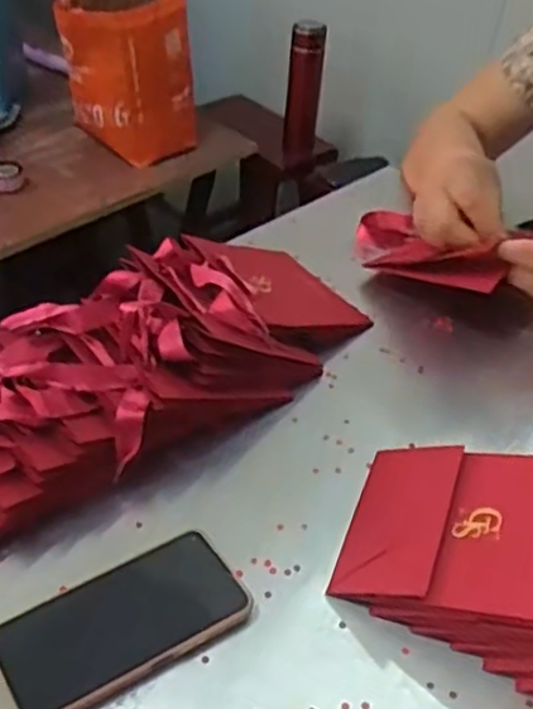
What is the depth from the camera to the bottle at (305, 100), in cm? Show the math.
Edges: (310, 20), (296, 163)
Real size parallel to the image plane ≈ 28.4 cm
Apparent size = sqrt((310 - 296)^2 + (163 - 20)^2) = 144 px
Focal length ≈ 760 px
Distance from the camera = focal length * real size / apparent size = 760 * 28.4 / 144 = 149.9 cm
